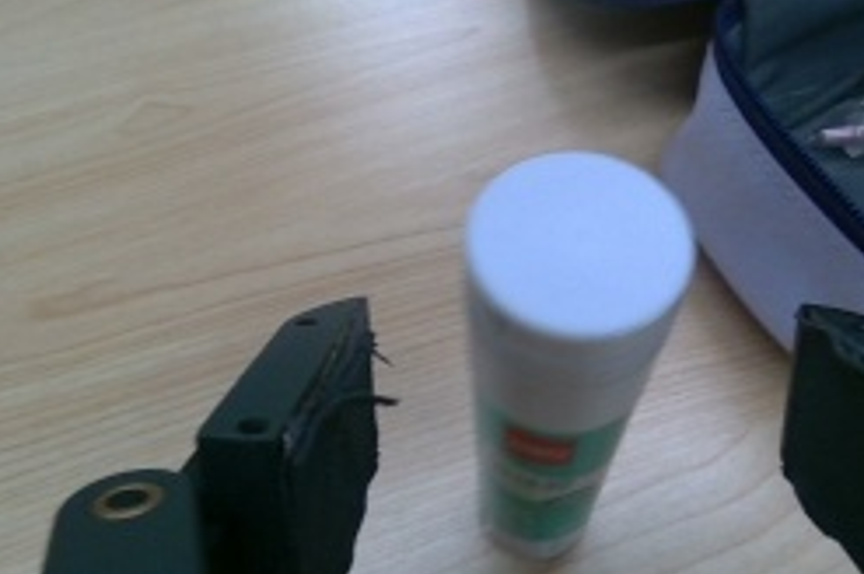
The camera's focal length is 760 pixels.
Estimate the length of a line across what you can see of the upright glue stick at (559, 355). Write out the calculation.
Real size ≈ 2.4 cm
Edge pixels: (470, 355), (659, 355)
Size in the image = 659 − 470 = 189 px
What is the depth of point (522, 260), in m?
0.09
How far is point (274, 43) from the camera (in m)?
0.24
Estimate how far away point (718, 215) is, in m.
0.18
